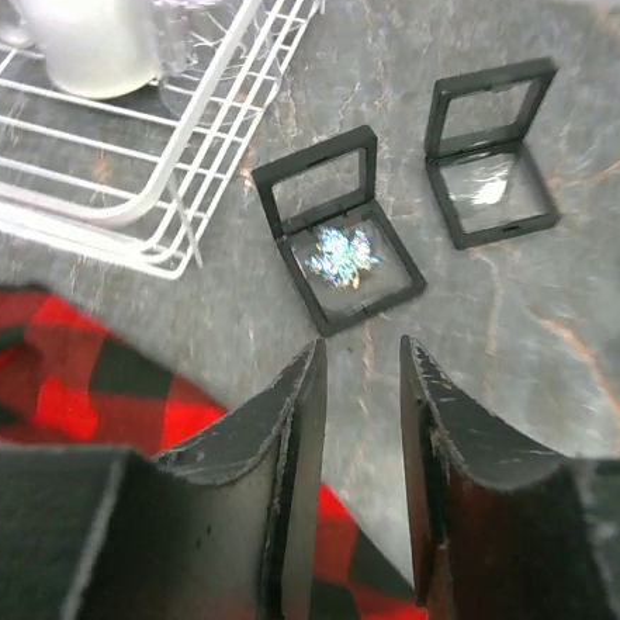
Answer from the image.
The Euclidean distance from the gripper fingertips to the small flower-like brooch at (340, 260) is 0.187 metres.
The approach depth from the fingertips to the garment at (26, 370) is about 0.072 metres.
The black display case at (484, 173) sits 0.251 metres from the gripper's fingertips.
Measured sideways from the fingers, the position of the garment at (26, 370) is 0.184 metres left.
